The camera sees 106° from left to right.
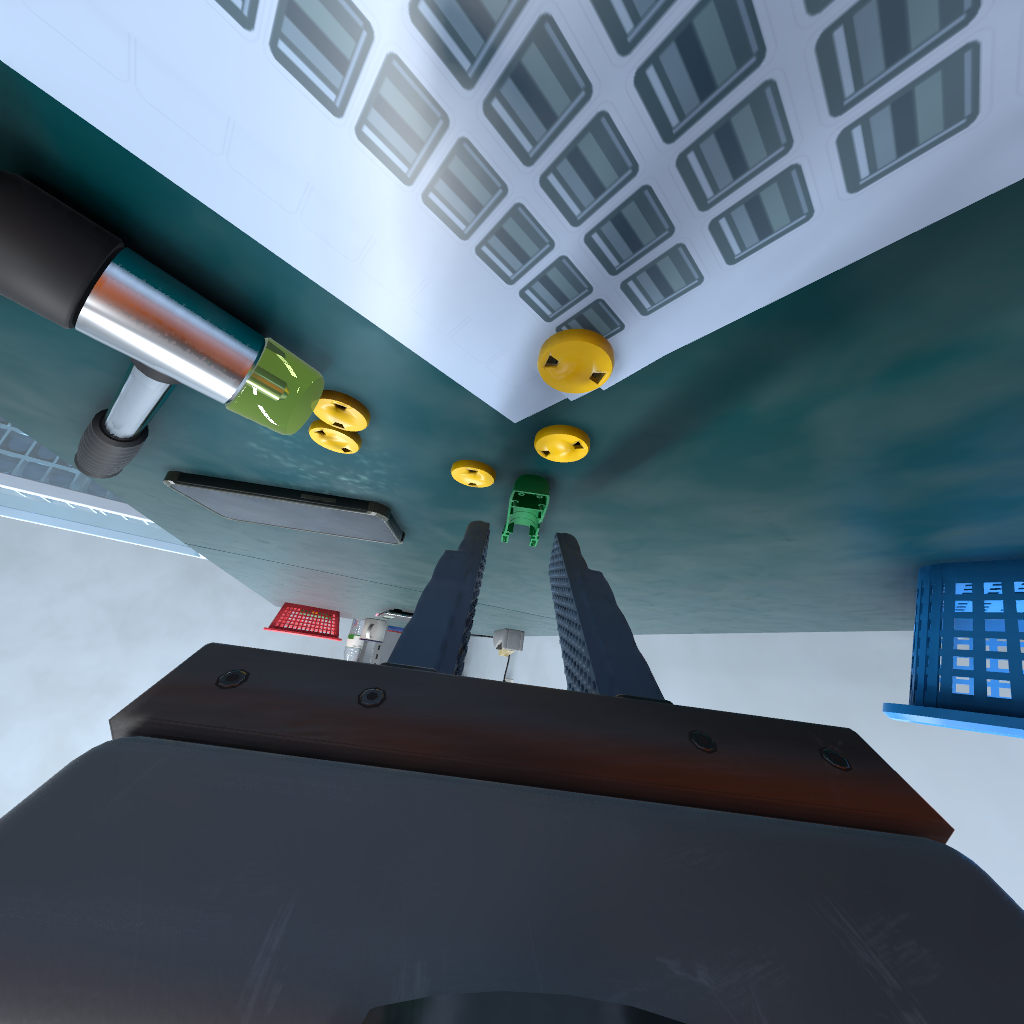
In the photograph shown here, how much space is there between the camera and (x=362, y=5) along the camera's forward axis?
0.06 metres

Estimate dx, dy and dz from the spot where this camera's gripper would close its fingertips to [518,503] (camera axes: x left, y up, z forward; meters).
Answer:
(0.000, 0.024, 0.018)

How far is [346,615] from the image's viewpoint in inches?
58.72

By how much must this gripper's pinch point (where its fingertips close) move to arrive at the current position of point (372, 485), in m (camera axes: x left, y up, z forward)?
(0.096, 0.037, 0.044)

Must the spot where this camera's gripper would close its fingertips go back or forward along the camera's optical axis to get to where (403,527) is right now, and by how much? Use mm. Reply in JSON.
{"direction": "forward", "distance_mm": 121}

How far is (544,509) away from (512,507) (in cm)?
2.7

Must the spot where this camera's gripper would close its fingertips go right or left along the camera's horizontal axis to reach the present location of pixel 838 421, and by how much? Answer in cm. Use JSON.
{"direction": "right", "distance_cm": 11.4}

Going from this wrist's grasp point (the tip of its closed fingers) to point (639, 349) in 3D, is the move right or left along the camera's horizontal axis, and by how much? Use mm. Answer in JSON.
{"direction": "right", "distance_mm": 36}

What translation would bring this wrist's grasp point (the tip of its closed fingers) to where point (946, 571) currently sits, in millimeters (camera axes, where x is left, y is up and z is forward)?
(-268, -18, 32)

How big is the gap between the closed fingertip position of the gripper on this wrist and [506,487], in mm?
40

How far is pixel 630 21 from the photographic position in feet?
0.20

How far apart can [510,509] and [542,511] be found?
1.9 centimetres

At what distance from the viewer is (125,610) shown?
197.3 cm

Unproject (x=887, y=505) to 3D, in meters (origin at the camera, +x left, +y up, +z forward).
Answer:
(-0.184, 0.003, 0.187)

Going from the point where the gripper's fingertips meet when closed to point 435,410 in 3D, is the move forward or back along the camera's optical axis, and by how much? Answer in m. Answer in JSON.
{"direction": "back", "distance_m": 0.042}

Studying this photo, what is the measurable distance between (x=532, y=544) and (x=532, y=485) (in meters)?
0.09

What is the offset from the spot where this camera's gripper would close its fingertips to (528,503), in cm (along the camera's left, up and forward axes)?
(-0.6, 2.4, 1.9)

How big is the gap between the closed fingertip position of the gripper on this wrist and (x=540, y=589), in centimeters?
30.3

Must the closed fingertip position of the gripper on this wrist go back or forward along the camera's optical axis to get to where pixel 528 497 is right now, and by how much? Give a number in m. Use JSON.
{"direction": "forward", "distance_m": 0.020}

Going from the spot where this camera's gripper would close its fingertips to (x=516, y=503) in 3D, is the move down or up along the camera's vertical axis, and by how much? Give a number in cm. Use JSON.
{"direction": "up", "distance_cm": 2.4}
